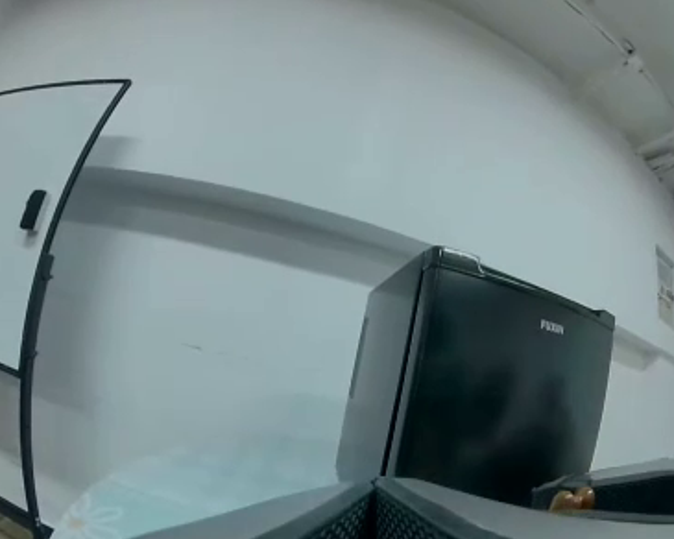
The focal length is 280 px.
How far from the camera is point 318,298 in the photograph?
37.42 inches

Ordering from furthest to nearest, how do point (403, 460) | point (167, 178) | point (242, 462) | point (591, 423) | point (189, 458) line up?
point (167, 178) → point (242, 462) → point (189, 458) → point (591, 423) → point (403, 460)

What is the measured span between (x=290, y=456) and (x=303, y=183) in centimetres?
79.7

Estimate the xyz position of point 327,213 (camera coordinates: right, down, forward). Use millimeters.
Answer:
(-29, -174, 885)

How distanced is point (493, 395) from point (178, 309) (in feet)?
3.072

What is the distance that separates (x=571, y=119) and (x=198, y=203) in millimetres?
1963

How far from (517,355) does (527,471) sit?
0.184 m

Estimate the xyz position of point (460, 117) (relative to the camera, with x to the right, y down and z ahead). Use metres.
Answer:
(0.484, -0.658, 1.077)

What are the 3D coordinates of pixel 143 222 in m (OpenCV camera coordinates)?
(-0.684, -0.192, 0.940)

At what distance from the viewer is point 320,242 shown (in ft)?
3.283

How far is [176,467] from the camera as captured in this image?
0.468 meters

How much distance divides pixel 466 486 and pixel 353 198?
81.6 centimetres

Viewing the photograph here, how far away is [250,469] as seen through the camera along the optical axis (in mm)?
534

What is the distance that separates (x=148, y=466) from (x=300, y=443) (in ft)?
1.426

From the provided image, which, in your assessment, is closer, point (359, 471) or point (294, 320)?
point (359, 471)

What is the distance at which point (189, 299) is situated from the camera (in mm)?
895

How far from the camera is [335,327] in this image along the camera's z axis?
0.932m

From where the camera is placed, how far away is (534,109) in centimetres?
121.5

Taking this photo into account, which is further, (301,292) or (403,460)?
(301,292)

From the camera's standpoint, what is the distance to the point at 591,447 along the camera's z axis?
0.299m

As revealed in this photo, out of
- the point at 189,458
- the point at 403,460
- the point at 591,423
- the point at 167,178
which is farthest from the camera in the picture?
the point at 167,178

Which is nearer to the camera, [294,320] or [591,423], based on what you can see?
[591,423]

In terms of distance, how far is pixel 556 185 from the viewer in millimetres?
1102
